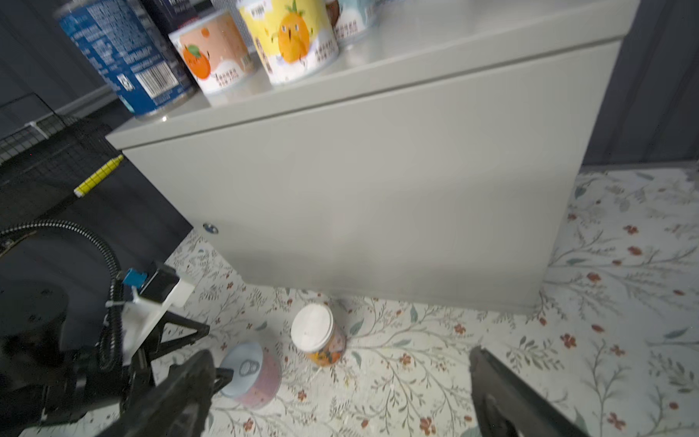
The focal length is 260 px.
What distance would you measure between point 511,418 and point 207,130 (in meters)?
0.33

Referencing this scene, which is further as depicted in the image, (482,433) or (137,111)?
(137,111)

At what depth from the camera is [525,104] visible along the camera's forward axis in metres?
0.19

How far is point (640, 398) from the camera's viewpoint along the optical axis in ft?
0.95

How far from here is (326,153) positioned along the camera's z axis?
0.27 metres

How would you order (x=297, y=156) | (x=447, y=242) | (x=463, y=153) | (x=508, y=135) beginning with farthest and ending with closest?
1. (x=447, y=242)
2. (x=297, y=156)
3. (x=463, y=153)
4. (x=508, y=135)

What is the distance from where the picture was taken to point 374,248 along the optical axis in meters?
0.36

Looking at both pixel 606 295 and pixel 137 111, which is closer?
pixel 137 111

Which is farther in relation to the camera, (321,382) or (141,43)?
(321,382)

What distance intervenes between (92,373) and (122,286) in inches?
3.04

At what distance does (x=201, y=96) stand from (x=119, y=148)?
5.76 inches

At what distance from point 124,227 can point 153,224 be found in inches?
2.81

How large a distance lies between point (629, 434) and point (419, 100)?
38.2 centimetres

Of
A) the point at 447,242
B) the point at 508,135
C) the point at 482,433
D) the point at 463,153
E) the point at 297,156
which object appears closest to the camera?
the point at 482,433

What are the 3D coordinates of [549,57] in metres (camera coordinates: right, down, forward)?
(0.128, -0.096, 0.168)

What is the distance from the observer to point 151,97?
0.31 meters

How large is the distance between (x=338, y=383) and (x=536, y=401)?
37.6cm

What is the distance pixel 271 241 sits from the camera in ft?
1.39

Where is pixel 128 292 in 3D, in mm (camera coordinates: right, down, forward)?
(-236, 74, 272)

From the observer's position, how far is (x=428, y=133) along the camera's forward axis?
0.735 feet

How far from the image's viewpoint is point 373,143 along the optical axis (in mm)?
245

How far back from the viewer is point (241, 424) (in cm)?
38.9

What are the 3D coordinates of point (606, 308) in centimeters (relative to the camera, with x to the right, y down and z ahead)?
(34.1, 11.1, 35.4)
